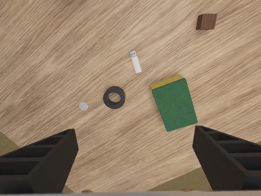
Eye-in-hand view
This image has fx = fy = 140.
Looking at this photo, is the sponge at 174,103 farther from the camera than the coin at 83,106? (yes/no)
no
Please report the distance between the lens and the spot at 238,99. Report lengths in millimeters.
335 millimeters
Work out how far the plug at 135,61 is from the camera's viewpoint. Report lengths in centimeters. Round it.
31 centimeters
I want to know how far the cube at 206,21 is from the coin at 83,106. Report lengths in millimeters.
314 millimeters
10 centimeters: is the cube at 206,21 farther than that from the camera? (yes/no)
yes
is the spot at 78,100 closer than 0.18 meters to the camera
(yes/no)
no
